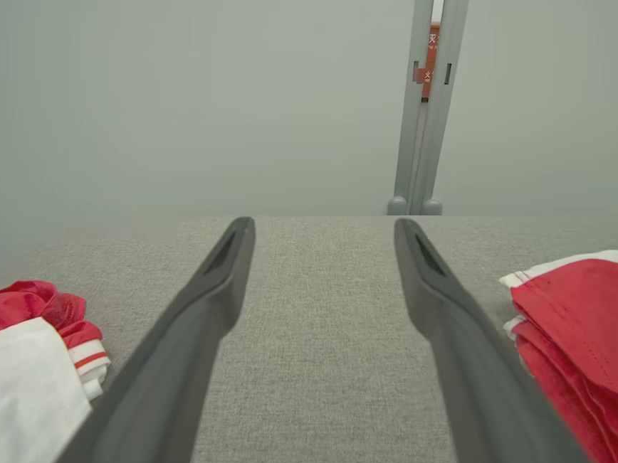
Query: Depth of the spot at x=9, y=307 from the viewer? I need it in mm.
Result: 243 millimeters or so.
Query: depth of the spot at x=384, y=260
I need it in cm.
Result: Roughly 31.9 centimeters.
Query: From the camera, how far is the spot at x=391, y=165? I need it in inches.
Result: I'd estimate 26.6 inches.
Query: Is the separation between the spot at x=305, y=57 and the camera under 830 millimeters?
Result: yes
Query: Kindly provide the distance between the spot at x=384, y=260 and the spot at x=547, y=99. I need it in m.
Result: My estimate is 0.513 meters.
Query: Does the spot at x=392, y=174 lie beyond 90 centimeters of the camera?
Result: no
